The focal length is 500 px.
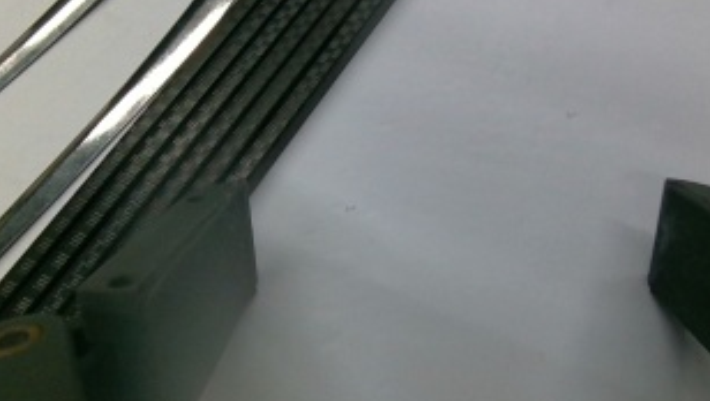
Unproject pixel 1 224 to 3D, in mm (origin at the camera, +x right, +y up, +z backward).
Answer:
(-76, -5, -117)

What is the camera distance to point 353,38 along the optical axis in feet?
0.41

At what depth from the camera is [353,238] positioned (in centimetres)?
10.7

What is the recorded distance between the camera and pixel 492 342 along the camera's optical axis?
95 millimetres

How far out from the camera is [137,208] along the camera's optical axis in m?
0.11

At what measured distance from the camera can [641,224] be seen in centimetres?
10.0

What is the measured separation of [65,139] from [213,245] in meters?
0.07

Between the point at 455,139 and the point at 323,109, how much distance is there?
0.03 metres

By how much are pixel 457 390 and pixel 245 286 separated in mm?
44

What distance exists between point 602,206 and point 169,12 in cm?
12.2

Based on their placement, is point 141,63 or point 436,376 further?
point 141,63

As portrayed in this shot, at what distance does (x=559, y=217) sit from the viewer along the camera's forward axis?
10.3 centimetres

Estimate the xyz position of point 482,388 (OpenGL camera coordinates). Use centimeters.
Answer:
(2.4, -3.5, -9.2)

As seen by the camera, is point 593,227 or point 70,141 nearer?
point 593,227

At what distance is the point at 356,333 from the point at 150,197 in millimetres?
53

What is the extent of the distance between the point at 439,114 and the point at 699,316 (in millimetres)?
68

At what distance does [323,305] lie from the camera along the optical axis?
102mm

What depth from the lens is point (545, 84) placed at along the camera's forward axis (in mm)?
118

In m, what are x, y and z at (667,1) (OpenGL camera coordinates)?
(0.084, 0.054, -0.124)

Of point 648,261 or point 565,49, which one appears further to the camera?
point 565,49

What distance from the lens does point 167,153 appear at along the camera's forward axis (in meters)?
0.12
